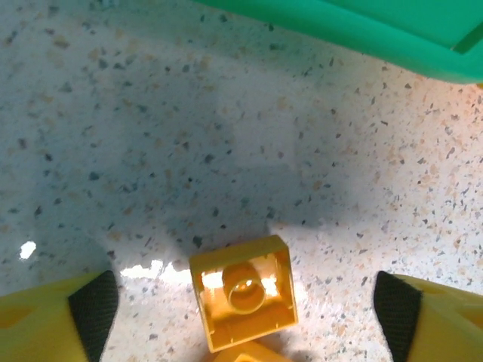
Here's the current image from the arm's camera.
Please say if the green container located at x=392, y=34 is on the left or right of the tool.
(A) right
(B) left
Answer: A
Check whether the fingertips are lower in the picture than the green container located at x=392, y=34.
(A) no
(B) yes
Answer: B
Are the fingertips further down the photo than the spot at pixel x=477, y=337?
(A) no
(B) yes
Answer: A
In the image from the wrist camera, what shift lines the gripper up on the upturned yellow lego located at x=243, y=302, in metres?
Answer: 0.001 metres to the left, 0.008 metres down
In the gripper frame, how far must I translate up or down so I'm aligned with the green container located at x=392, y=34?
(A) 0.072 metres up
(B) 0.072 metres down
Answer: A
